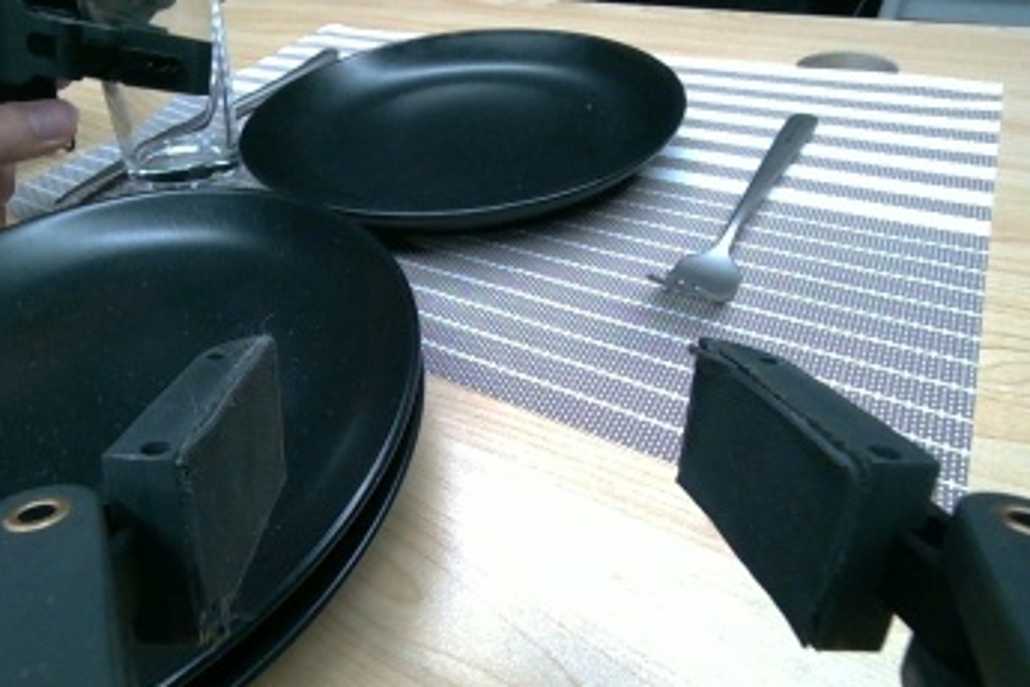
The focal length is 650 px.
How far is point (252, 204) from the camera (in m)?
0.247
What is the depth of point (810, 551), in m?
0.074
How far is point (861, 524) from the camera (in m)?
0.068
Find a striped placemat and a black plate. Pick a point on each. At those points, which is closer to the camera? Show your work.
Striped placemat: at (553, 333), depth ≈ 22.5 cm
Black plate: at (464, 129), depth ≈ 33.5 cm
Depths: 22.5 < 33.5
Answer: striped placemat
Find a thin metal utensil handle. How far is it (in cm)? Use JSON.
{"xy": [792, 138], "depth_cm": 29.8}
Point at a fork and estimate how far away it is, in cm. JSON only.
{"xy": [706, 276], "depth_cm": 23.2}
